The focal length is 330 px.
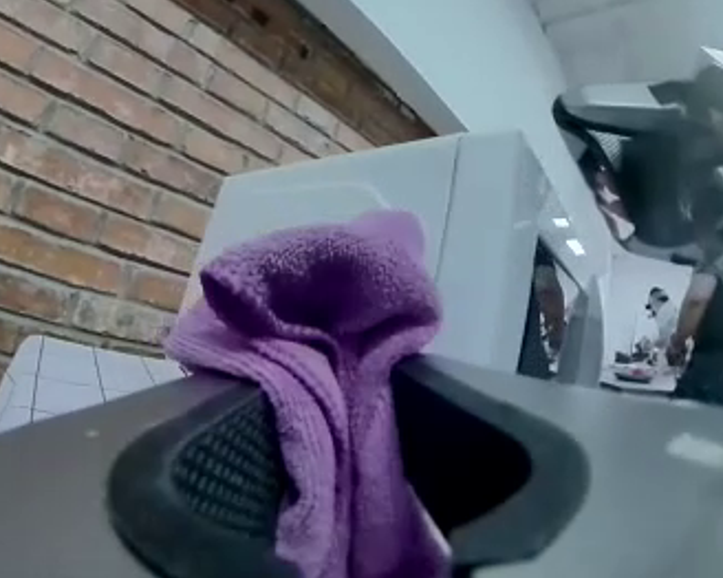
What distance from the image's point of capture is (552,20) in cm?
152.0

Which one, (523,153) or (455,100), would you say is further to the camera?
(455,100)

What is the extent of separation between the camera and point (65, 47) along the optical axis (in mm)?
270

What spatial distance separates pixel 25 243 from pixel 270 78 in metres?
0.488

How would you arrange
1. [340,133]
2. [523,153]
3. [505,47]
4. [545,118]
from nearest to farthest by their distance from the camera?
1. [523,153]
2. [340,133]
3. [505,47]
4. [545,118]

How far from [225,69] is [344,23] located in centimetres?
26.5

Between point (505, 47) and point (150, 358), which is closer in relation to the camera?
point (150, 358)

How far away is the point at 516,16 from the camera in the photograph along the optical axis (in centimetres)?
117.7

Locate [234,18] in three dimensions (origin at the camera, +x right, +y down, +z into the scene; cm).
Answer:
(-22.6, -47.0, 43.5)

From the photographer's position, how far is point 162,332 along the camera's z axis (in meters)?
0.473

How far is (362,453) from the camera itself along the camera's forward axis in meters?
0.107

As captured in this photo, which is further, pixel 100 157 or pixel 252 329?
pixel 100 157

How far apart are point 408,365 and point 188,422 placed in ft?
0.208

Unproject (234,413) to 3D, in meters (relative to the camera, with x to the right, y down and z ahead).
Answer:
(-0.031, 0.032, 0.081)

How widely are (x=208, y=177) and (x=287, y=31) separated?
0.351m

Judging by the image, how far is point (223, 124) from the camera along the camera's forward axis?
18.76 inches

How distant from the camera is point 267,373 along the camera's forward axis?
0.095 metres

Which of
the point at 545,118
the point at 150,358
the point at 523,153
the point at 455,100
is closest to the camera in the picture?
the point at 523,153

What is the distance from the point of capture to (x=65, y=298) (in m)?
0.362

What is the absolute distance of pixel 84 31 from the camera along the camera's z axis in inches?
11.02

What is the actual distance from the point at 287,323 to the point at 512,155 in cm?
12.0

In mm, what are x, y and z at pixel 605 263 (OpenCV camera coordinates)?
(2181, -113, 2701)

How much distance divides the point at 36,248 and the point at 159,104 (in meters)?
0.273
